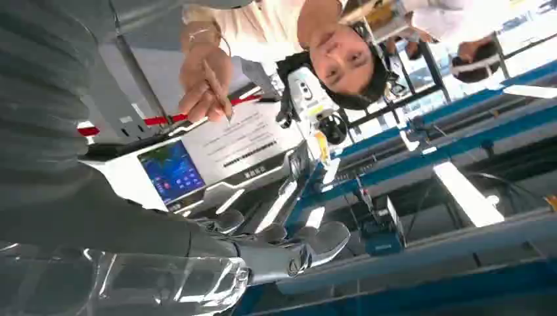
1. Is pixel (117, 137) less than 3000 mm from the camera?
yes
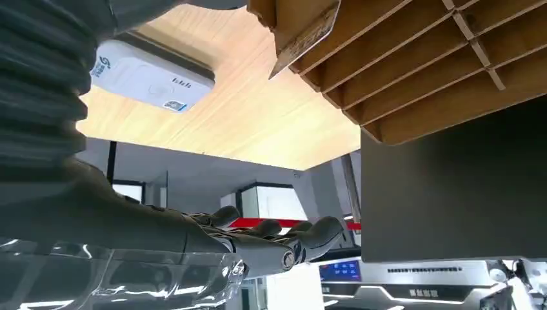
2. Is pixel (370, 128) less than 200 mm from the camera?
no
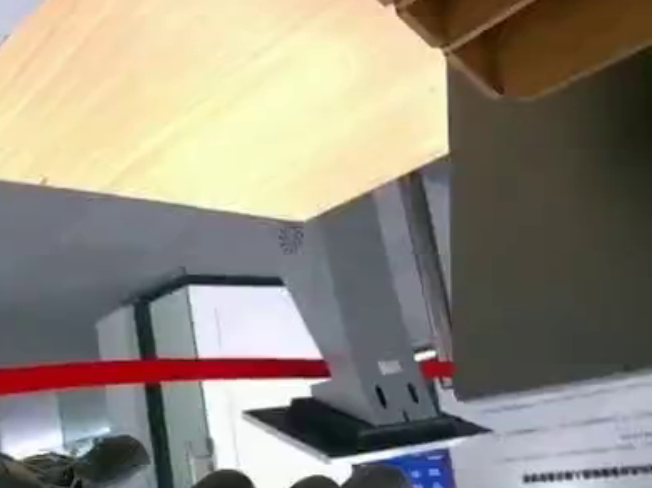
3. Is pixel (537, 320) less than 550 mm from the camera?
yes
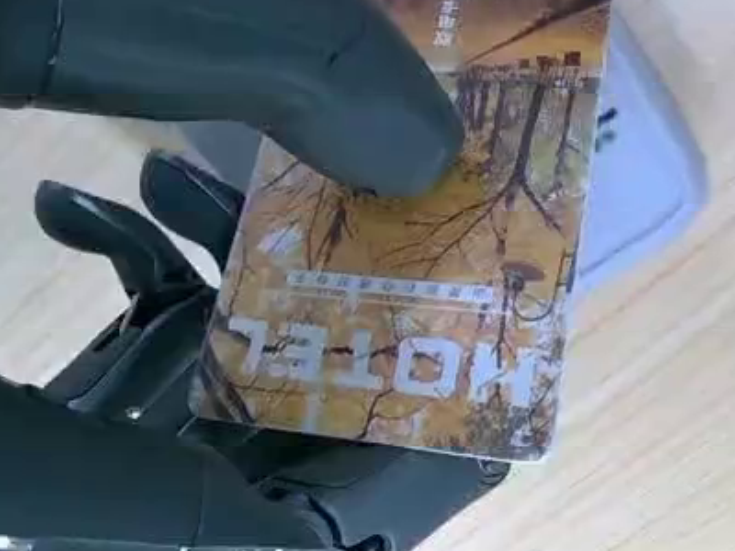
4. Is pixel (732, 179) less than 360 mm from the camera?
yes
